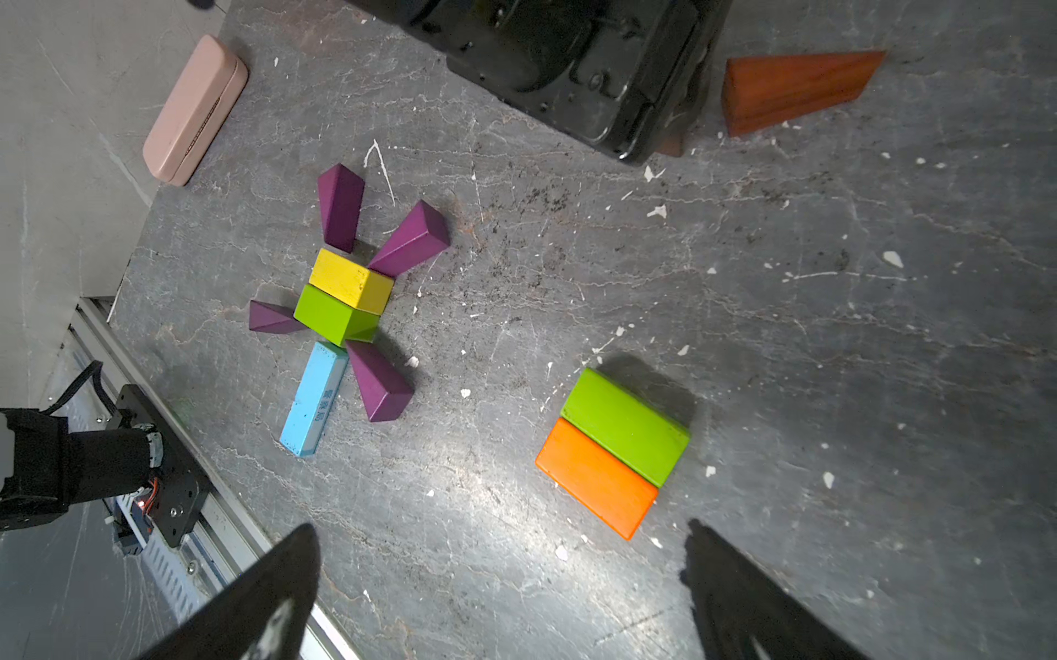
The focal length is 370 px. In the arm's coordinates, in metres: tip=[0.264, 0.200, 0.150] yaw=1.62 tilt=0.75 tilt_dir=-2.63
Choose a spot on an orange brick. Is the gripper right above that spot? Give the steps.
Orange brick: at (594, 477)
Spot straight below the gripper: (591, 473)
Offset right in the picture ~ 0.002 m
Offset up in the picture ~ -0.002 m
Picture right, in the arm's axes = (cos(yaw), sin(yaw)) = (cos(1.62), sin(1.62)) = (-0.049, 0.999)
Picture up, in the arm's axes = (-sin(yaw), cos(yaw)) = (-0.999, -0.049)
Move = offset right * picture right + offset up * picture up = 0.002 * (-0.049, 0.999) + (-0.002) * (-0.999, -0.049) = (0.002, 0.002) m
Target = tip + move = (0.264, 0.200) + (0.002, 0.002) = (0.266, 0.202) m
Length of the move = sqrt(0.002**2 + 0.002**2) = 0.003 m
Lined up (within 0.02 m)? 0.003 < 0.02, so yes
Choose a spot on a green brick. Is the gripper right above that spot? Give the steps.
Green brick: at (334, 315)
Spot straight below the gripper: (591, 473)
Offset right in the picture ~ -0.191 m
Offset up in the picture ~ 0.095 m
Picture right, in the arm's axes = (cos(yaw), sin(yaw)) = (cos(1.62), sin(1.62)) = (-0.049, 0.999)
Picture up, in the arm's axes = (-sin(yaw), cos(yaw)) = (-0.999, -0.049)
Move = offset right * picture right + offset up * picture up = -0.191 * (-0.049, 0.999) + 0.095 * (-0.999, -0.049) = (-0.086, -0.195) m
Target = tip + move = (0.264, 0.200) + (-0.086, -0.195) = (0.178, 0.005) m
Length of the move = sqrt((-0.086)**2 + (-0.195)**2) = 0.213 m
Lined up (within 0.02 m)? 0.213 >= 0.02, so no
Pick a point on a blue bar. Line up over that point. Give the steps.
Blue bar: at (315, 399)
Spot straight below the gripper: (591, 473)
Offset right in the picture ~ -0.223 m
Offset up in the picture ~ 0.036 m
Picture right, in the arm's axes = (cos(yaw), sin(yaw)) = (cos(1.62), sin(1.62)) = (-0.049, 0.999)
Picture up, in the arm's axes = (-sin(yaw), cos(yaw)) = (-0.999, -0.049)
Move = offset right * picture right + offset up * picture up = -0.223 * (-0.049, 0.999) + 0.036 * (-0.999, -0.049) = (-0.025, -0.225) m
Target = tip + move = (0.264, 0.200) + (-0.025, -0.225) = (0.239, -0.025) m
Length of the move = sqrt((-0.025)**2 + (-0.225)**2) = 0.226 m
Lined up to begin with (within 0.02 m)? 0.226 >= 0.02, so no
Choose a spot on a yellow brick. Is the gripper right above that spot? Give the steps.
Yellow brick: at (350, 282)
Spot straight below the gripper: (591, 473)
Offset right in the picture ~ -0.176 m
Offset up in the picture ~ 0.118 m
Picture right, in the arm's axes = (cos(yaw), sin(yaw)) = (cos(1.62), sin(1.62)) = (-0.049, 0.999)
Picture up, in the arm's axes = (-sin(yaw), cos(yaw)) = (-0.999, -0.049)
Move = offset right * picture right + offset up * picture up = -0.176 * (-0.049, 0.999) + 0.118 * (-0.999, -0.049) = (-0.109, -0.182) m
Target = tip + move = (0.264, 0.200) + (-0.109, -0.182) = (0.155, 0.018) m
Length of the move = sqrt((-0.109)**2 + (-0.182)**2) = 0.212 m
Lined up (within 0.02 m)? 0.212 >= 0.02, so no
